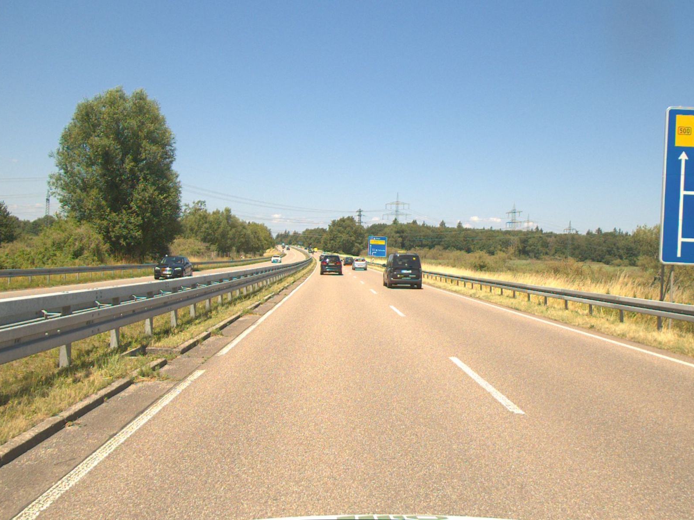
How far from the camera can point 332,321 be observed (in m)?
16.8

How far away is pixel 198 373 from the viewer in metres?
9.07

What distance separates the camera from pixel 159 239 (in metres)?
65.0

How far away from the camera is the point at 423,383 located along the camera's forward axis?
8.56 m

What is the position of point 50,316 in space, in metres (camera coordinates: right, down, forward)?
(-3.79, 0.69, 9.02)

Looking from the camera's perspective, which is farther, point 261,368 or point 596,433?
point 261,368

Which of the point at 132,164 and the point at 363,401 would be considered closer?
the point at 363,401

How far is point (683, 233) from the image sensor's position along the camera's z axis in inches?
642

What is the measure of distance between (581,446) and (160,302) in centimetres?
818

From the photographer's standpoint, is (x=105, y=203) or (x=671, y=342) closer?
(x=671, y=342)

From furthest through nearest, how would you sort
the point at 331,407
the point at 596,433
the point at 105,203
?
the point at 105,203, the point at 331,407, the point at 596,433

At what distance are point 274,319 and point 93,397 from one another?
1010cm

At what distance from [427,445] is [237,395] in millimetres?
2692

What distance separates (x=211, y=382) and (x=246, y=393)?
76 centimetres

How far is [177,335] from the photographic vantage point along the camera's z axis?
1255 cm

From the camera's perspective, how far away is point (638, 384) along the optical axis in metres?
8.83

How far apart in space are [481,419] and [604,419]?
4.16ft

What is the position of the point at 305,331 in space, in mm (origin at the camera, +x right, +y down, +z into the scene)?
(-858, 1404, 14362)

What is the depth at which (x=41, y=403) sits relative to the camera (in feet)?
21.6

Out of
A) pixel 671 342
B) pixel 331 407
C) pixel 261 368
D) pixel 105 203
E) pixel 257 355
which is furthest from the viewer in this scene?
pixel 105 203

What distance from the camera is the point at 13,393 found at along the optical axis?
6.90 m

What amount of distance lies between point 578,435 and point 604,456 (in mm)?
694

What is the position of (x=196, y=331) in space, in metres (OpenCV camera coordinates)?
(-2.82, 1.27, 13.15)
